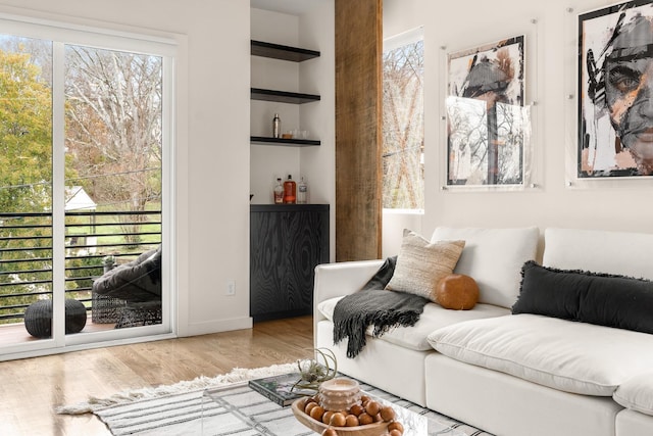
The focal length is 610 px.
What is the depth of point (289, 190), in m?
5.457
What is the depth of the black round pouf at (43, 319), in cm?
400.8
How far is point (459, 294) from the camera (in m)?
3.273
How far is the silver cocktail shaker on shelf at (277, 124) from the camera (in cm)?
535.5
